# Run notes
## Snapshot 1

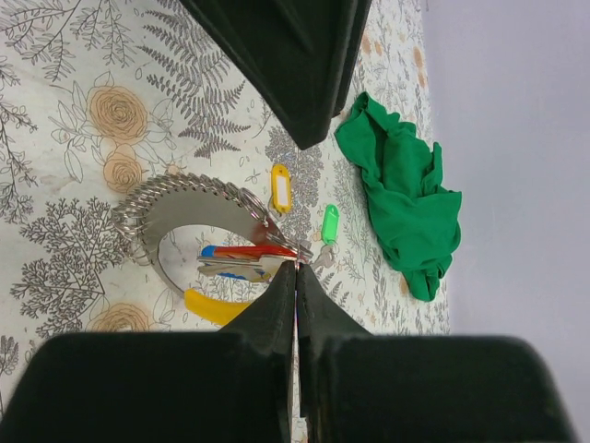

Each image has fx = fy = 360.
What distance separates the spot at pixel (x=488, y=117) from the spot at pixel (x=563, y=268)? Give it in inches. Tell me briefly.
Estimated: 11.1 inches.

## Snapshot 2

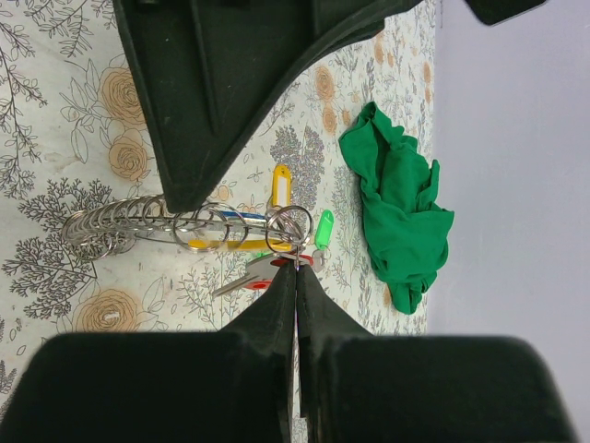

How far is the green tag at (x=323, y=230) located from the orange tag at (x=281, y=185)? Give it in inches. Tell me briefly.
3.3 inches

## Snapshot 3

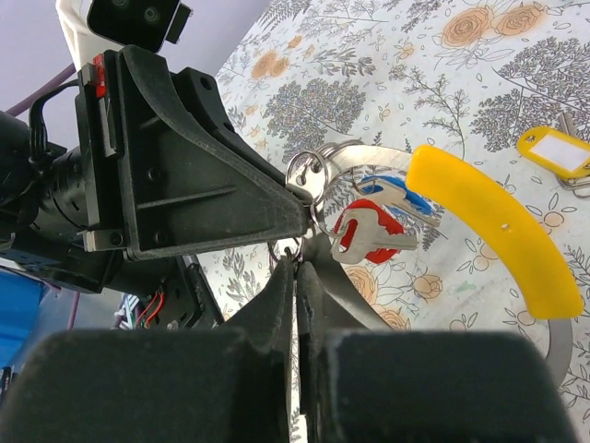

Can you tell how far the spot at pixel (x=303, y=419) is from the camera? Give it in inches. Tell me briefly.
Roughly 2.6 inches from the viewpoint.

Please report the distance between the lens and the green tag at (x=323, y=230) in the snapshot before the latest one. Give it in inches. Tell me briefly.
Depth: 15.9 inches.

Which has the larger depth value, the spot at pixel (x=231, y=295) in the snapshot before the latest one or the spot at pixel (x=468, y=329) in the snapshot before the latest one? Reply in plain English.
the spot at pixel (x=468, y=329) in the snapshot before the latest one

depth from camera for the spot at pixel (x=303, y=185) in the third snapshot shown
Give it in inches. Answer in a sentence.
The camera is 5.7 inches from the spot at pixel (x=303, y=185) in the third snapshot shown.

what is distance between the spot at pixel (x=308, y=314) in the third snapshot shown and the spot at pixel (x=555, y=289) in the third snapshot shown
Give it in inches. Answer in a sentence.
The distance is about 3.6 inches.

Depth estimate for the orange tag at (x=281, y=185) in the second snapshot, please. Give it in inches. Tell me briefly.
Roughly 13.8 inches from the viewpoint.

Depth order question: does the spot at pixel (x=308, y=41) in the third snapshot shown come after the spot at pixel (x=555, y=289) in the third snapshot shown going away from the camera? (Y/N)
Y

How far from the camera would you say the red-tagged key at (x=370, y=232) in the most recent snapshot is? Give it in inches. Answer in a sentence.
The depth is 5.7 inches.

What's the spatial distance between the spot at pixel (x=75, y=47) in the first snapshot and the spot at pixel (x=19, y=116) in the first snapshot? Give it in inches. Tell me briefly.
Best guess: 2.3 inches.

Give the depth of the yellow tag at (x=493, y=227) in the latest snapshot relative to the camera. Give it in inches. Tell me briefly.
Somewhere near 4.8 inches.

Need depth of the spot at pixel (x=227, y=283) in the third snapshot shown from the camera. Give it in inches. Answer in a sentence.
Its depth is about 14.2 inches.

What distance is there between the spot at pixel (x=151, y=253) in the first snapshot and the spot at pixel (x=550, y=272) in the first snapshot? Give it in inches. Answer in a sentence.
It comes to 24.4 inches.

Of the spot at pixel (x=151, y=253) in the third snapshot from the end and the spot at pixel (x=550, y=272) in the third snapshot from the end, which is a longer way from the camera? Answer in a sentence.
That would be the spot at pixel (x=550, y=272) in the third snapshot from the end.

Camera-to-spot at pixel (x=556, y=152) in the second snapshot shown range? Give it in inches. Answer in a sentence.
I'd say 23.1 inches.

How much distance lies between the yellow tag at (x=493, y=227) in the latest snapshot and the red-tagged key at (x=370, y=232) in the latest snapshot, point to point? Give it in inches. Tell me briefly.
About 1.8 inches.

